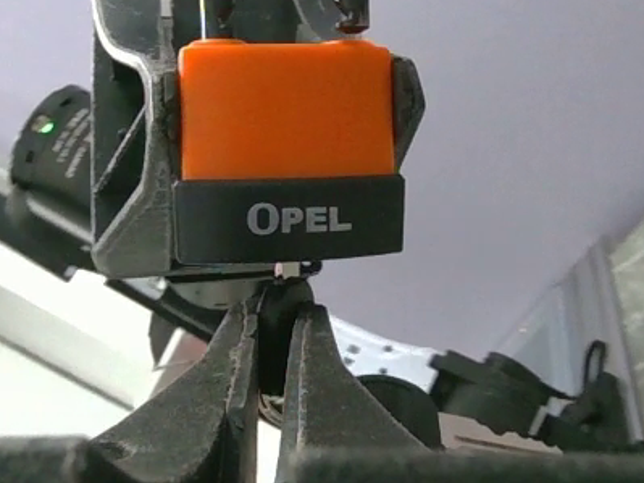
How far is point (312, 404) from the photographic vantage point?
0.09 metres

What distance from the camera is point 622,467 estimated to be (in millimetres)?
33

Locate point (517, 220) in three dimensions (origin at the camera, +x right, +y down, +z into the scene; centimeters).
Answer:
(20.8, -2.2, 74.9)

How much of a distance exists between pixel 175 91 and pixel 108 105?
90 mm

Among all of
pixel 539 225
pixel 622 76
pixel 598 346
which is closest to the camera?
pixel 598 346

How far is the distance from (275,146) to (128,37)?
0.09 m

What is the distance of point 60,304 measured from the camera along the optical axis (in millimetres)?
3928

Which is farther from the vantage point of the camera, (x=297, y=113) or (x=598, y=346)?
(x=598, y=346)

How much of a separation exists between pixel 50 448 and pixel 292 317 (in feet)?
0.32

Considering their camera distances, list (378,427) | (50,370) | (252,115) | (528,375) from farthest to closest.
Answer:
1. (50,370)
2. (528,375)
3. (252,115)
4. (378,427)

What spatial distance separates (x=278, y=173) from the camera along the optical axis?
0.424 feet

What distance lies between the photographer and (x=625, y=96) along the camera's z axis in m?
0.65

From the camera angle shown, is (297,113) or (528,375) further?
(528,375)

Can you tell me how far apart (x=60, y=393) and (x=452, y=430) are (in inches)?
155.36

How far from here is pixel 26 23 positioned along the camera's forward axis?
29.55 inches

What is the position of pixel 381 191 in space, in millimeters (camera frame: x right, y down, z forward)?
(11, -10, 134)

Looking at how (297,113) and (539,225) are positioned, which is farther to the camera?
(539,225)

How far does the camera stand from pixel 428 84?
2.280 feet

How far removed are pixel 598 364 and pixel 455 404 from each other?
0.18 meters

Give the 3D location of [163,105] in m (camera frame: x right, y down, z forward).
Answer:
(-0.029, -0.025, 0.129)

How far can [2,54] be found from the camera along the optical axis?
30.57 inches

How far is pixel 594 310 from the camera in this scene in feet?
2.20

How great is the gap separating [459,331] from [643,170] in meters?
0.28
